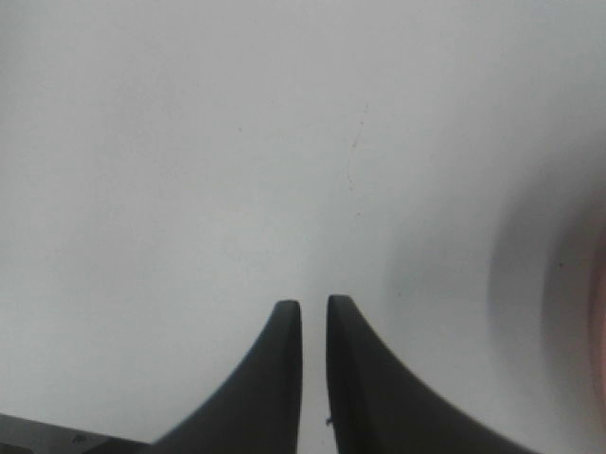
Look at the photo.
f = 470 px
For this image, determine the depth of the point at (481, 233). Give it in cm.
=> 20.9 cm
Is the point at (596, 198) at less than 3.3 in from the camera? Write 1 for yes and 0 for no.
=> 0
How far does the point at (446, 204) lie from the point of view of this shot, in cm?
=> 21.2 cm
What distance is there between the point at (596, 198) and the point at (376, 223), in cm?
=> 9.3 cm
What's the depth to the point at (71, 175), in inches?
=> 9.4 in
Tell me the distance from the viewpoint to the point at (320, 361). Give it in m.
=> 0.216 m
